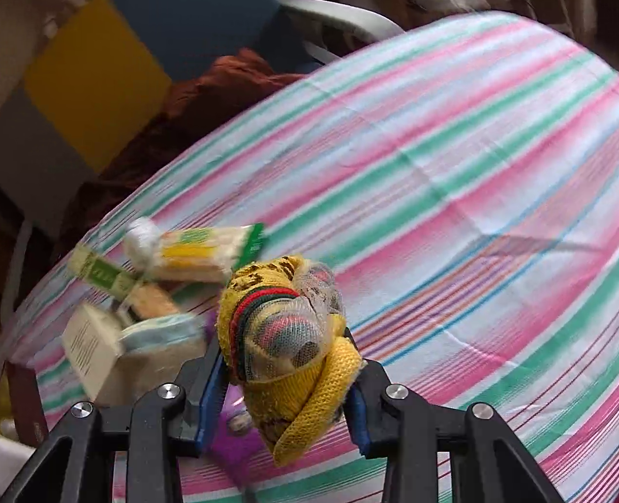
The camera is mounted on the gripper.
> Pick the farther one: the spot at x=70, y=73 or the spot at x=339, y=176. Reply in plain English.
Between the spot at x=70, y=73 and the spot at x=339, y=176, the object deeper in the scene is the spot at x=70, y=73.
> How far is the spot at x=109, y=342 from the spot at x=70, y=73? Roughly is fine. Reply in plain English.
The distance from the spot at x=109, y=342 to the spot at x=70, y=73 is 0.85 meters.
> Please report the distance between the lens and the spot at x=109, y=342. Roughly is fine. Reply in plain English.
The camera depth at the spot at x=109, y=342 is 0.19 meters.
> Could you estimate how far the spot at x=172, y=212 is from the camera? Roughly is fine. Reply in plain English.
Along the camera's viewing axis, the spot at x=172, y=212 is 0.31 meters out.
